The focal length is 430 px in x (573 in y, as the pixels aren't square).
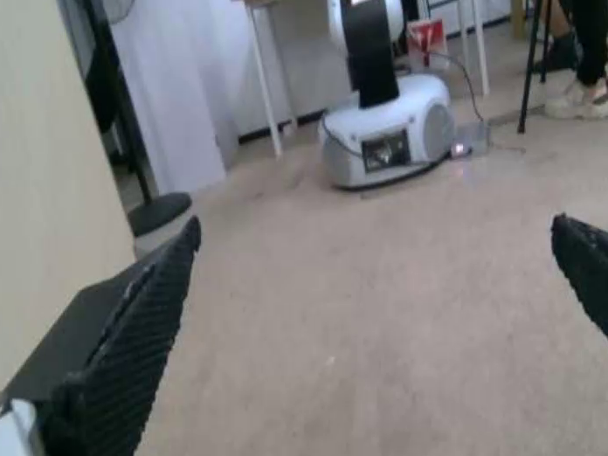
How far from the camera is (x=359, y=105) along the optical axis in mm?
1685

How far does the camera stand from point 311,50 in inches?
105.46

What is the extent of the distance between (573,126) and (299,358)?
132.1 cm

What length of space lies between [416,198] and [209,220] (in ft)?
3.173

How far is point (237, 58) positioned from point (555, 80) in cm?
190.0

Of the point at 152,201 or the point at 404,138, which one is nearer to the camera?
the point at 404,138

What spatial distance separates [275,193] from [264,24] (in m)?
1.073

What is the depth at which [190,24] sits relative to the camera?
2.335 meters

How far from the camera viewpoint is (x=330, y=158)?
67.30 inches

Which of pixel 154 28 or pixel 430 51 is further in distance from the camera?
pixel 430 51

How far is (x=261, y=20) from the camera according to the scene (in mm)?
2646

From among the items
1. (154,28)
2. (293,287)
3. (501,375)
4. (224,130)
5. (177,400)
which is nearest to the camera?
(501,375)

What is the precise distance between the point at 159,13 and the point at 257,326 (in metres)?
1.638

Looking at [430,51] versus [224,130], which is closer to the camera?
[224,130]

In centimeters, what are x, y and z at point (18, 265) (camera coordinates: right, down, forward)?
(-71.5, 6.9, 111.9)

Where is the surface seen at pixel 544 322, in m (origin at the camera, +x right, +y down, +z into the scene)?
(0.479, 0.142, 0.810)

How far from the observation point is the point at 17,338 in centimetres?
108.6

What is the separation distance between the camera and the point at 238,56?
281.3 cm

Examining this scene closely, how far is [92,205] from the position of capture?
4.681 ft

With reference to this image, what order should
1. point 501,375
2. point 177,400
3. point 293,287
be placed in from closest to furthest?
point 501,375 → point 177,400 → point 293,287

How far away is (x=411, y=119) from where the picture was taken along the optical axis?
1554mm

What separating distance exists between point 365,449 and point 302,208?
1077mm

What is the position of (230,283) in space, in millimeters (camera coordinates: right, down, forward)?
(-231, 132, 1377)
